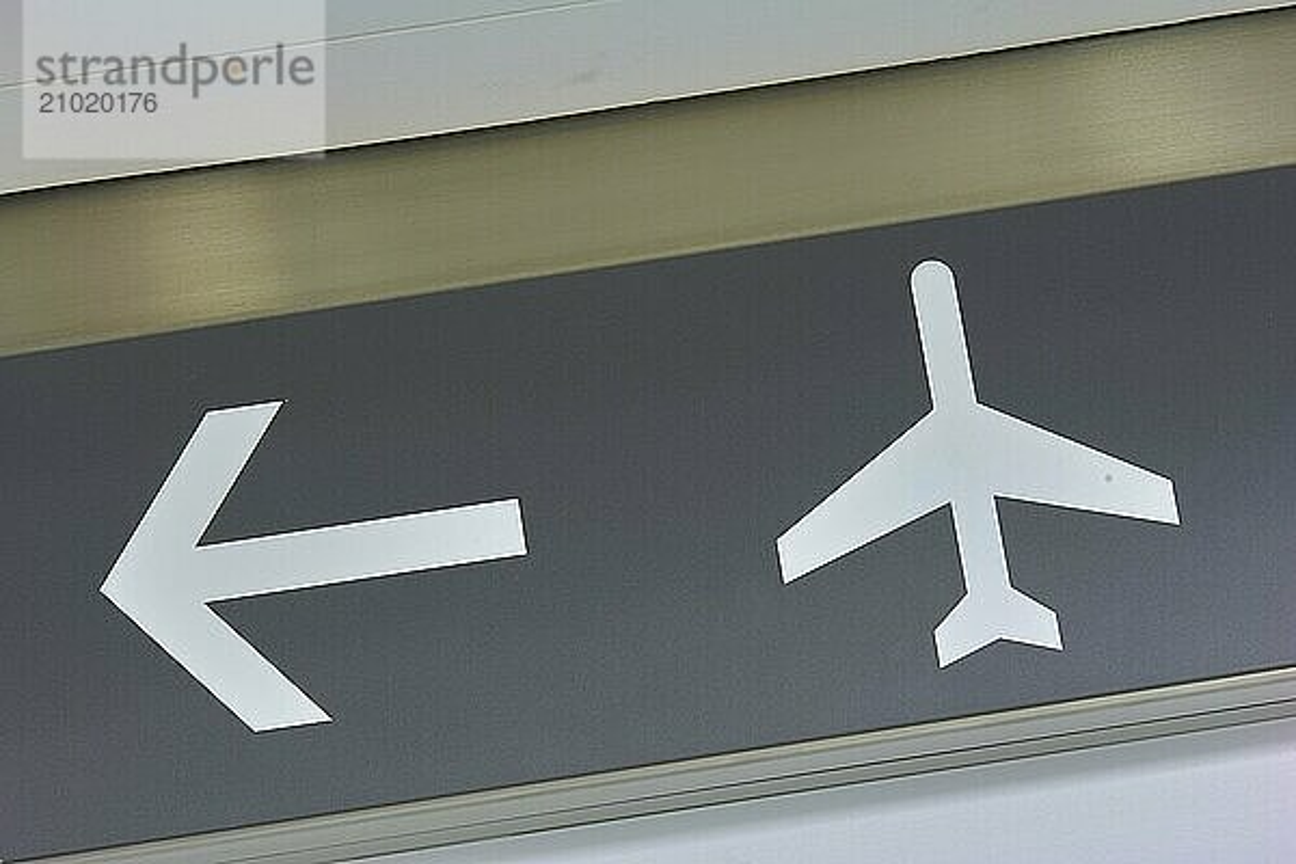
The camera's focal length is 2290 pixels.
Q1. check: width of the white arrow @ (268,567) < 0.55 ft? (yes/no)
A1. no

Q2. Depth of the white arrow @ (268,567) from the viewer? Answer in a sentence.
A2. The camera's distance to the white arrow @ (268,567) comes out to 4.5 ft.

